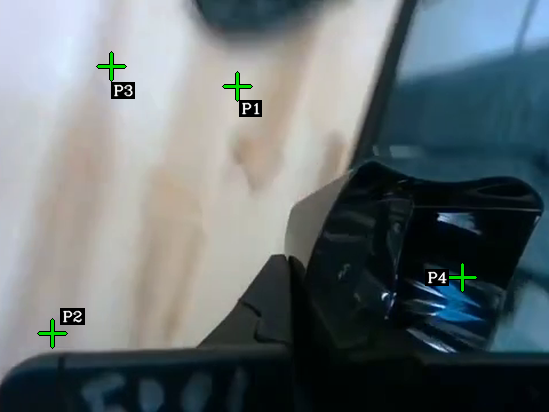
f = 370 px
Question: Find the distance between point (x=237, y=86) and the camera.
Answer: Around 21.8 centimeters

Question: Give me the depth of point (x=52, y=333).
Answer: Around 18.7 centimeters

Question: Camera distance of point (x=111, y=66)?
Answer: Around 17.8 centimeters

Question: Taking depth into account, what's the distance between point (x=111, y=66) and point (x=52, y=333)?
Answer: Around 14.0 centimeters

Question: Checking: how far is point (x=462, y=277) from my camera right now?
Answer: Around 12.8 centimeters

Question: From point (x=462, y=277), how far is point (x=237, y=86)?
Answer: Around 15.6 centimeters

